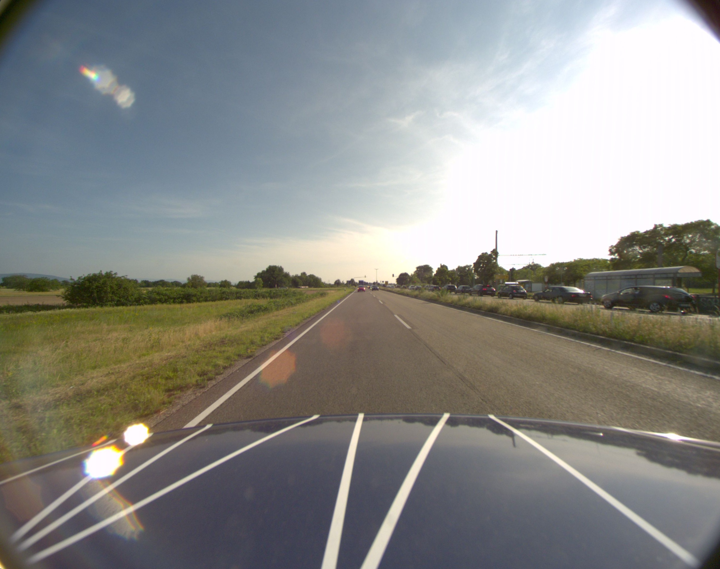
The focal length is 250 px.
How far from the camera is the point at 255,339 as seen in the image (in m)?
8.30

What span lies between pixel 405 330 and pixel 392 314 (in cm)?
460

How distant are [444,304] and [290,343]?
13.0 metres

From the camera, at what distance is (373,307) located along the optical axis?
19.0m

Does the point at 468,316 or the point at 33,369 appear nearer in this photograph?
the point at 33,369

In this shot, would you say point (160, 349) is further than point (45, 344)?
No

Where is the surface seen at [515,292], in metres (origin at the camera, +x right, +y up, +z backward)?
(16.25, -0.54, -26.62)

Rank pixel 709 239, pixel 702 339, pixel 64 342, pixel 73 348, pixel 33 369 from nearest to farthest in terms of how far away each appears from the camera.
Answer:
1. pixel 702 339
2. pixel 33 369
3. pixel 73 348
4. pixel 64 342
5. pixel 709 239

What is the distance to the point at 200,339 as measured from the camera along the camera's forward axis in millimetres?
10433

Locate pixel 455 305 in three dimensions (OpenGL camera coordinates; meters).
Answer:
(5.86, -1.11, -15.81)

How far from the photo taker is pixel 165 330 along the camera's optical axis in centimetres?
1441

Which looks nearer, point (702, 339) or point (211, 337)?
point (702, 339)

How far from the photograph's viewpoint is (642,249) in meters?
32.6

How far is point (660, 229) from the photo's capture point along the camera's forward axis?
32804mm

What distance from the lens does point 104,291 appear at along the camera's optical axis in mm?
27305

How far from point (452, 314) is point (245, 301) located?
23.5 m

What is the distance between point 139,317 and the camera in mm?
16668

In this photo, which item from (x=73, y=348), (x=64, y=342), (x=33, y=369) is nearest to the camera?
(x=33, y=369)

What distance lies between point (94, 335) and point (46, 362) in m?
4.82

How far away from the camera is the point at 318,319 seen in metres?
12.9

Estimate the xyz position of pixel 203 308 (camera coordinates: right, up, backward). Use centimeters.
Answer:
(-1467, -193, -2342)

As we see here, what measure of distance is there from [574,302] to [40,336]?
32484 mm

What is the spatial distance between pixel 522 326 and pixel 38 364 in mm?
15240
